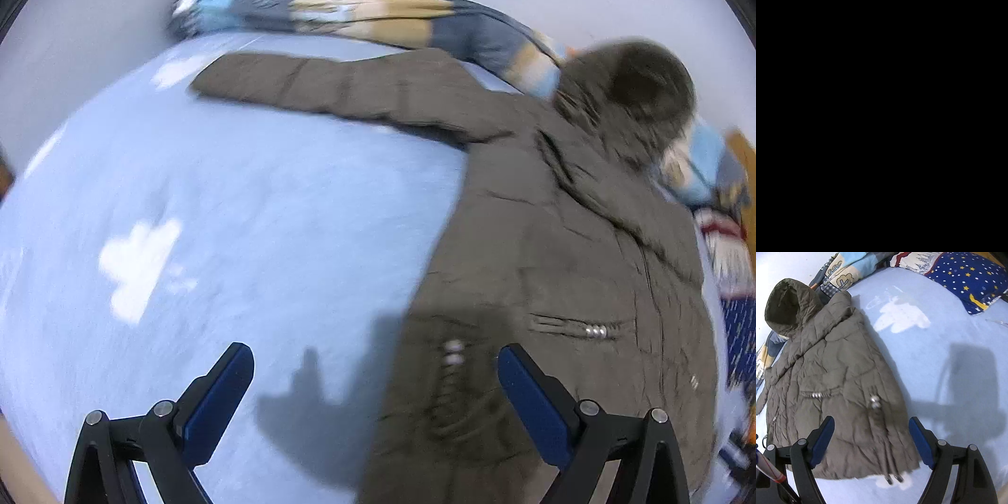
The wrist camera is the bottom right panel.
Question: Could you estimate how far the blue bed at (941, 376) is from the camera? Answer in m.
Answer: 0.156 metres

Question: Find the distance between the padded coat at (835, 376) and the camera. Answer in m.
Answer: 0.195 metres

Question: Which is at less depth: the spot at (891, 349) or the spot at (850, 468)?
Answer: the spot at (850, 468)

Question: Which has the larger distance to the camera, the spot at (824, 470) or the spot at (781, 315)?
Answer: the spot at (781, 315)

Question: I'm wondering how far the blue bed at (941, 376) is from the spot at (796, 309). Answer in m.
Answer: 0.602 metres

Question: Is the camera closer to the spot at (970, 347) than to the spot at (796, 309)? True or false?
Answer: true

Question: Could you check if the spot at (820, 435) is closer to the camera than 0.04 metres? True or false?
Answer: false

